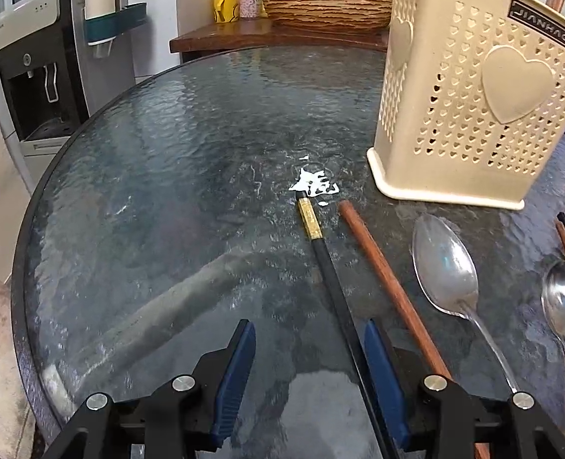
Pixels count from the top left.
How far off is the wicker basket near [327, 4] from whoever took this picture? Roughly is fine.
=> 23 inches
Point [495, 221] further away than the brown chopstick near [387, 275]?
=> yep
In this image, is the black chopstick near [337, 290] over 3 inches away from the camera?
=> yep
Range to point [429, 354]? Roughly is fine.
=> 5 inches
